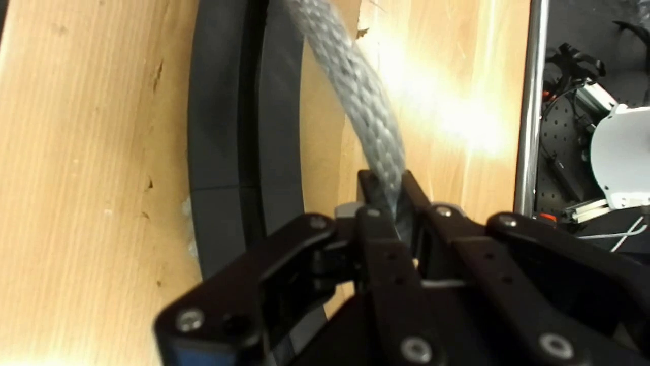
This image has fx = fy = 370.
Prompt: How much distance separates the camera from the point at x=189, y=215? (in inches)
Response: 8.7 in

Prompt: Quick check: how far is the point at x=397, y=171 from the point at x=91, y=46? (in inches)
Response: 9.1 in

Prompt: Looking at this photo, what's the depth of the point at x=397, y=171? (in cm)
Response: 15.0 cm

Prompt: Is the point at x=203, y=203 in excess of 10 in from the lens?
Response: no

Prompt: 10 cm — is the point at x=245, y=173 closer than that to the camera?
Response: no

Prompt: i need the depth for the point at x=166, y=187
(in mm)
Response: 217 mm

